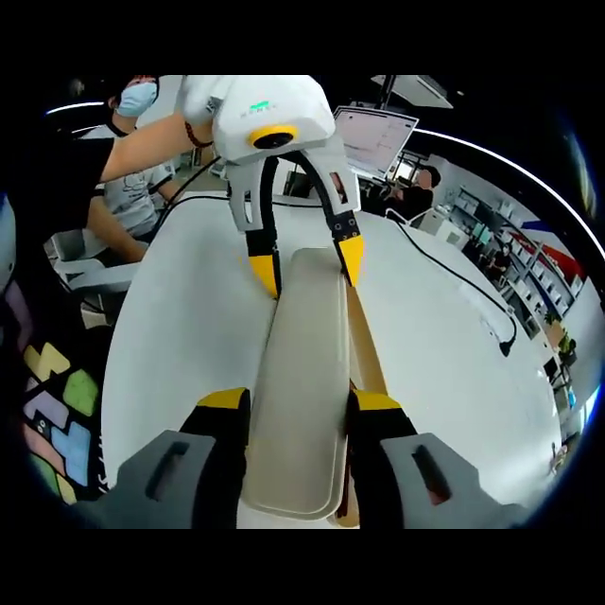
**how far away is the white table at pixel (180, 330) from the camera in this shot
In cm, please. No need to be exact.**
14 centimetres

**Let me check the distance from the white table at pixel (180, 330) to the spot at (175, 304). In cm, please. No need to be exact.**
3 centimetres

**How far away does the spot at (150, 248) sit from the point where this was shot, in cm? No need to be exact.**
20 centimetres

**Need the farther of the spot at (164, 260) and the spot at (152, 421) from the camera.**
The spot at (164, 260)

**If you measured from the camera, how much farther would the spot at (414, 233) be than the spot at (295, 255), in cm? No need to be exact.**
36 centimetres

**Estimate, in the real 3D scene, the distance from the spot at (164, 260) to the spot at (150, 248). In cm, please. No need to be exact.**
4 centimetres

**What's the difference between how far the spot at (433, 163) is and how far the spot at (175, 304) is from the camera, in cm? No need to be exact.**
315 centimetres

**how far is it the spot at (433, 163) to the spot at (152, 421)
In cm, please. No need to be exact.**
603 centimetres

